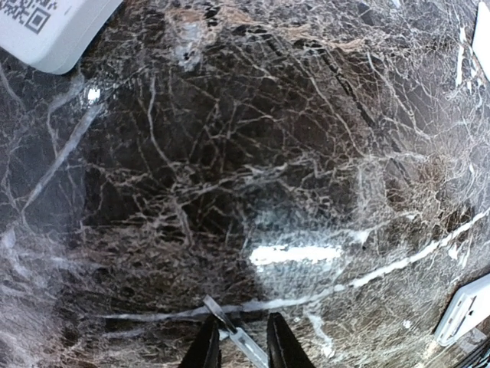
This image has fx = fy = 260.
TCP lateral offset to the white remote control @ x=47, y=34 ... 45 mm left.
wrist-cam vertical offset from the gripper axis to the white remote control @ x=47, y=34 ... 101 mm up.
